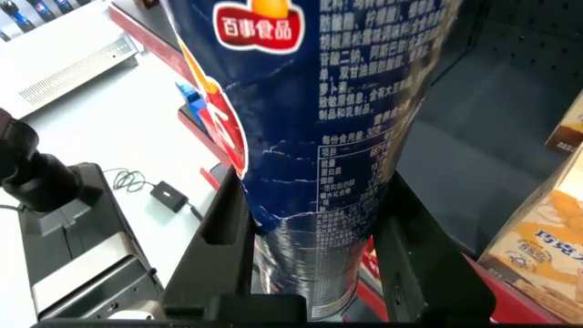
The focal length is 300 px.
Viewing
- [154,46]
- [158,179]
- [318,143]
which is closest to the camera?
[318,143]

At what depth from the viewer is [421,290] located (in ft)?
0.228

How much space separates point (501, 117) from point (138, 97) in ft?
6.751

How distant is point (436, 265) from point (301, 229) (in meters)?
0.036

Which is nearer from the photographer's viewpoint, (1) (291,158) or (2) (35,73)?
(1) (291,158)

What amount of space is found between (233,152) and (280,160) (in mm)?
13

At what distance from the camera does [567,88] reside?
34.0 cm

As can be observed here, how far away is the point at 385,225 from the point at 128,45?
2424 mm

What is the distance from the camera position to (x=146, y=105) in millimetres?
1884

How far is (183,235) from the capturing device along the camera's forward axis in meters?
1.332

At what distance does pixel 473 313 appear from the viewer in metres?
0.066

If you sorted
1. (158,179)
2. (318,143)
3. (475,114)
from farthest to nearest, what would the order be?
(158,179) → (475,114) → (318,143)

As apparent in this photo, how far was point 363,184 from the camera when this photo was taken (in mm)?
74

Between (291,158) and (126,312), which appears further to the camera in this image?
(126,312)

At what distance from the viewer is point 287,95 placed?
5.2 cm

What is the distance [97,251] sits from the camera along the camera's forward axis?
435 millimetres

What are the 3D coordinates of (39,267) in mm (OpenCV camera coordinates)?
(-361, 154, 426)

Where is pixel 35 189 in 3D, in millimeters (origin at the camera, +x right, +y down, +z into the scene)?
(-380, 42, 442)

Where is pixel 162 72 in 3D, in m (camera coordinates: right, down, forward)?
(-0.866, -0.614, 2.034)

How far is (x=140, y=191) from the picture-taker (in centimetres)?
151.4

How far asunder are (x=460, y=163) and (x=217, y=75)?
337 millimetres

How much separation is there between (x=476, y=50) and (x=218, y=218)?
0.442m

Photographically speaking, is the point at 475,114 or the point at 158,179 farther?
the point at 158,179
